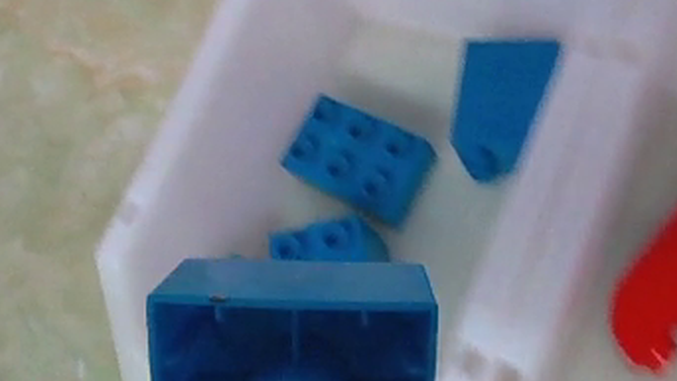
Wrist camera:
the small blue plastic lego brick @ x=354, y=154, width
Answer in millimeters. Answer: The small blue plastic lego brick @ x=354, y=154: about 32 mm.
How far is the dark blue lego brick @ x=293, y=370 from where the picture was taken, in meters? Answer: The depth is 0.083 m.
